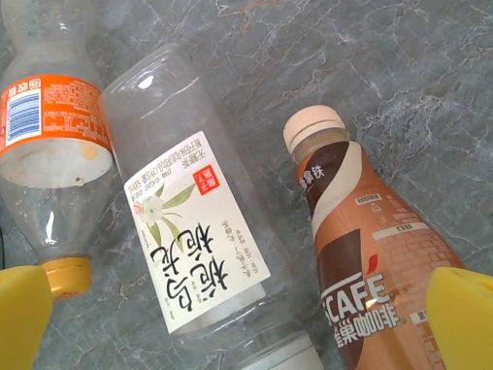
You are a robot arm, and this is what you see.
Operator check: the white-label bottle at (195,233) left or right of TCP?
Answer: left
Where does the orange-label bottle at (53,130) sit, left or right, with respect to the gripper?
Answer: left
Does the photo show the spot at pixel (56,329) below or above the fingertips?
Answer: below
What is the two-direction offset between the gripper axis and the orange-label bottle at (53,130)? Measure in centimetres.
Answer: left: 11.1 cm, down: 2.2 cm
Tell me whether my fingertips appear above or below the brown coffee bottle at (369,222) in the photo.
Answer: below
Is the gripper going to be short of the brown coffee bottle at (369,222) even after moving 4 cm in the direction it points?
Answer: yes
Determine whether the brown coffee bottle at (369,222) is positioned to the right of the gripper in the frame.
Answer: yes
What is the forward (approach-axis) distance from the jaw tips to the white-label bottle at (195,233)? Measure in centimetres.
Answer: approximately 7.3 cm
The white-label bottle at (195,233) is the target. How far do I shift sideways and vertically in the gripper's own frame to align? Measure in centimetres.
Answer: left: 2.0 cm, down: 4.5 cm
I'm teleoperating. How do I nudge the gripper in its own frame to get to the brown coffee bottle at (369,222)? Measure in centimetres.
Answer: right: 5.3 cm, down: 2.3 cm, forward: 5.3 cm
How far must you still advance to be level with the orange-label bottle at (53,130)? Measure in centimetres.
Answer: approximately 14.0 cm
